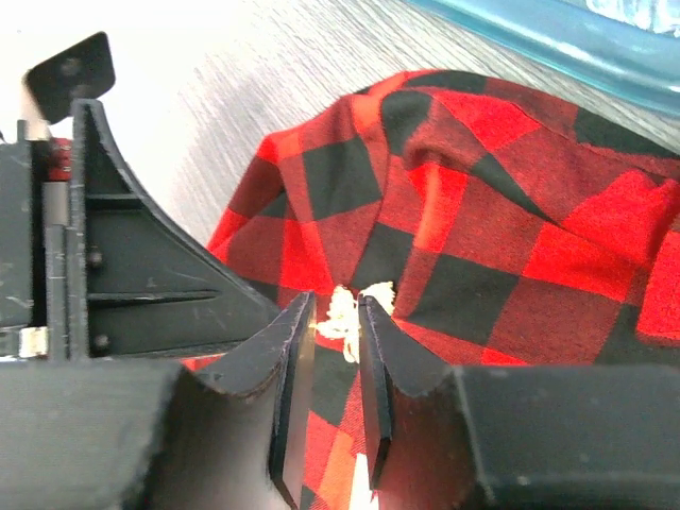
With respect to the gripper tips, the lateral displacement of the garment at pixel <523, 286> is 7.9 centimetres right.
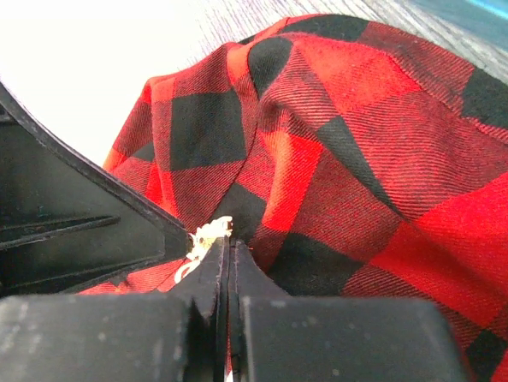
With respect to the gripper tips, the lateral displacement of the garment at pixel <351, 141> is 3.6 centimetres right.
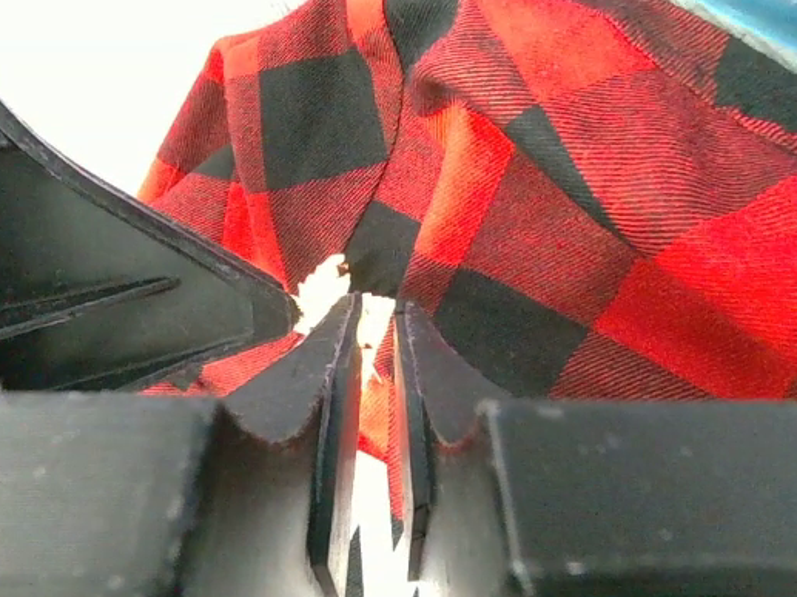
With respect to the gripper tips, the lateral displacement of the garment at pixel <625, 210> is 4.6 centimetres right.
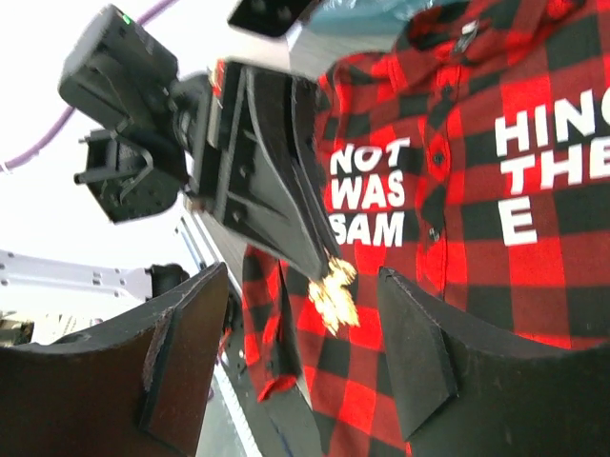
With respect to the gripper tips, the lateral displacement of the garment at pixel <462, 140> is 15.7 centimetres right.
